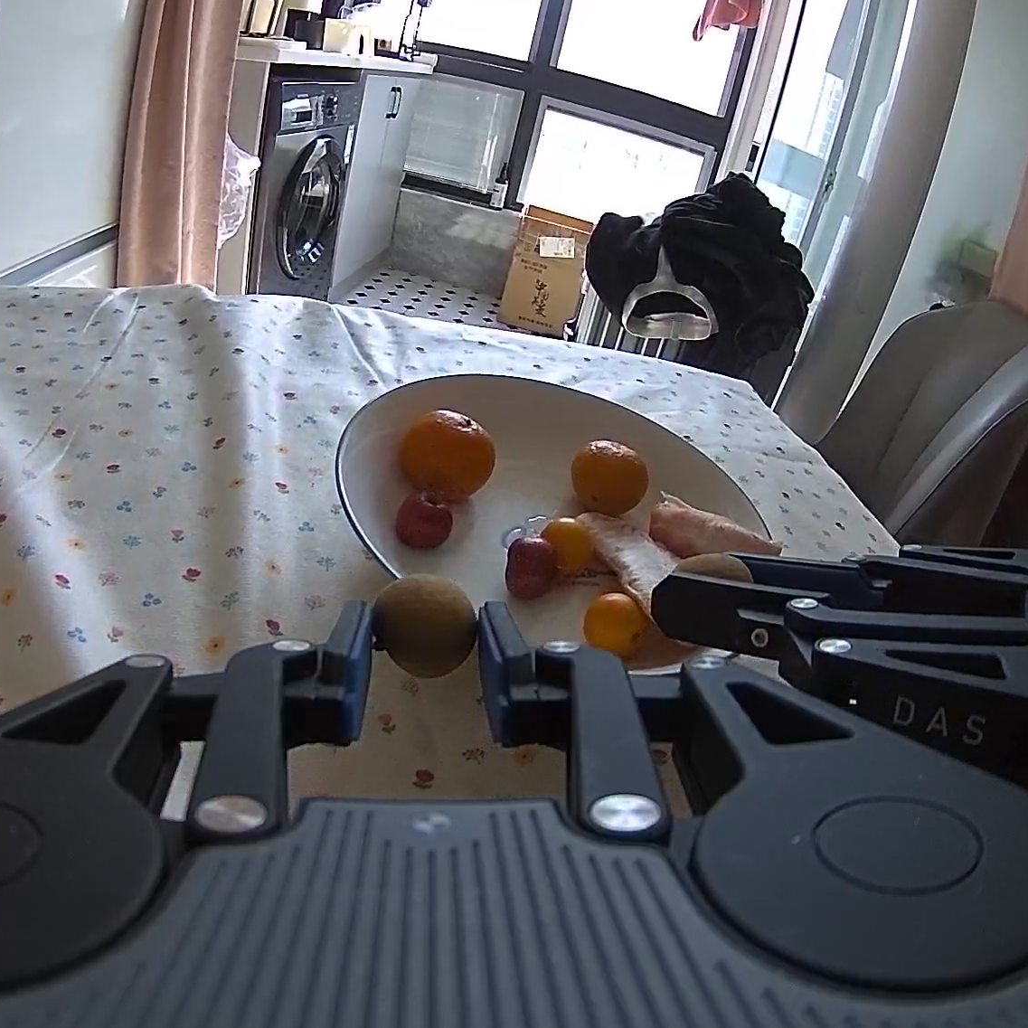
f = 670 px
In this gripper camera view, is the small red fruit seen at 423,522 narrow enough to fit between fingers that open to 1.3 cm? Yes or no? no
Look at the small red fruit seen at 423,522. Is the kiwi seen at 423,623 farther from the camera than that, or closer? closer
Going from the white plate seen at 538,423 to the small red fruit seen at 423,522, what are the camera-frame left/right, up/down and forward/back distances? left: 6.3 cm / down: 4.6 cm / back: 8.4 cm
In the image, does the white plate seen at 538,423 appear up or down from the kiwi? up
